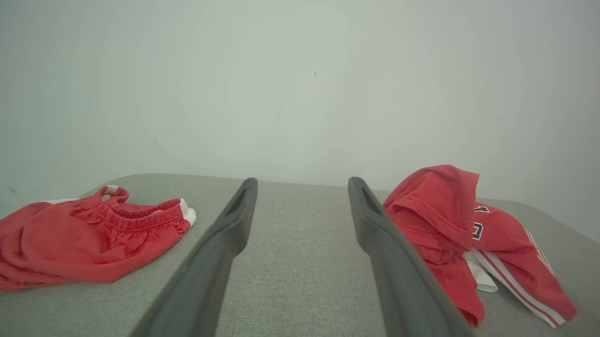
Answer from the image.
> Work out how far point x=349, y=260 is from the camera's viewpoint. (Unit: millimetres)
298 mm
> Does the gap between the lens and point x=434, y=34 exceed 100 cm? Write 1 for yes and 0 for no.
0
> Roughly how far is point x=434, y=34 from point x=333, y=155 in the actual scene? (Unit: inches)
15.8 in
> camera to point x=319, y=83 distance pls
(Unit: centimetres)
59.2 cm
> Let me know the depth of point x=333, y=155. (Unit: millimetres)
670 mm
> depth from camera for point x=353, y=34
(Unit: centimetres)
55.3 cm
